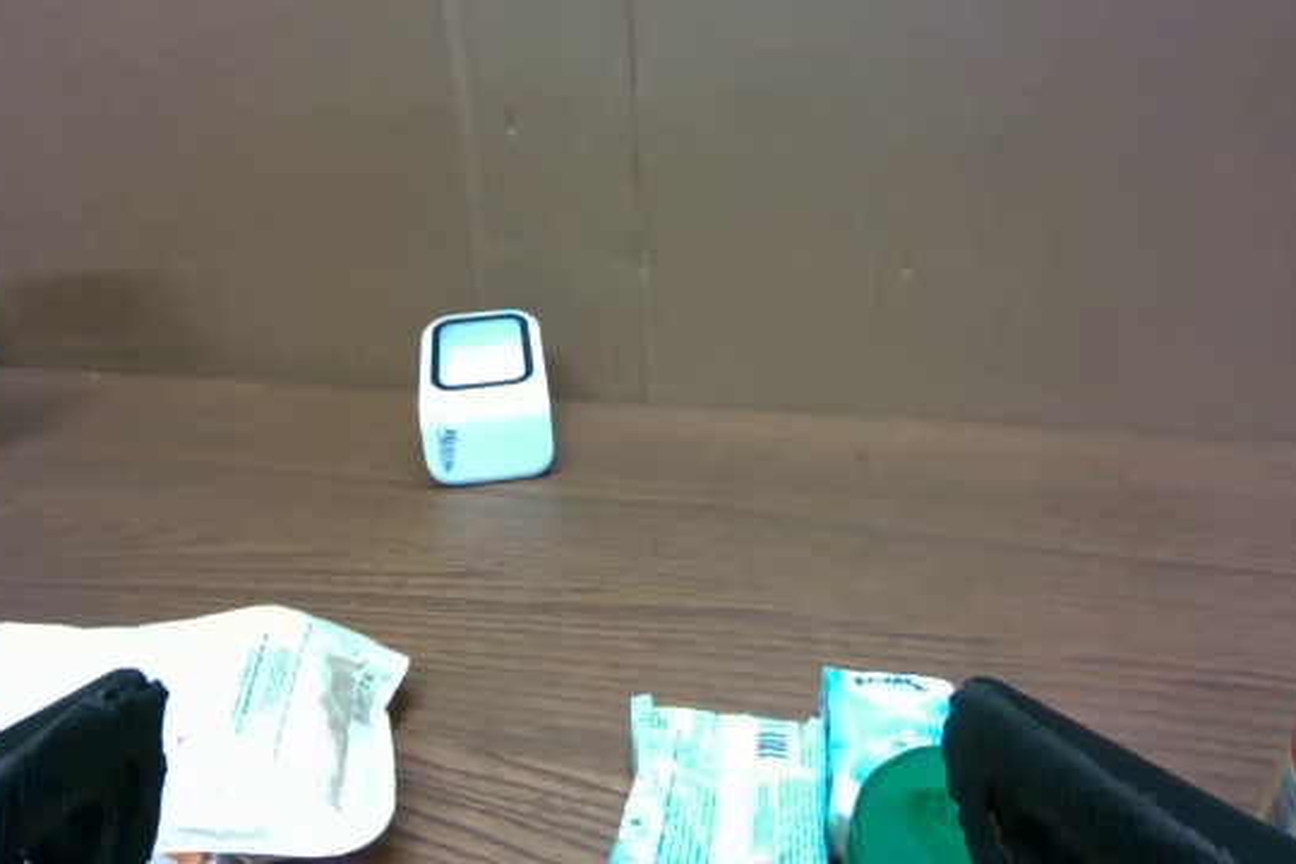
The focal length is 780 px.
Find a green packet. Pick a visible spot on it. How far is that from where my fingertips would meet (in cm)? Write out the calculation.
Where the fingertips would meet: at (572, 714), depth ≈ 9.5 cm
Green packet: at (728, 793), depth ≈ 27.3 cm
Ahead = object depth - fingertip depth = 27.3 - 9.5 = 17.8 cm
Right of the fingertips ≈ 5.5 cm
Down from the fingertips ≈ 9.4 cm
Distance = √(ahead² + right² + down²) = √(17.8² + 5.5² + 9.4²) = 20.9 cm
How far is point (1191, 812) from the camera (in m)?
0.062
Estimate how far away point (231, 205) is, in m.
0.724
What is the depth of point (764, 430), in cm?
58.9
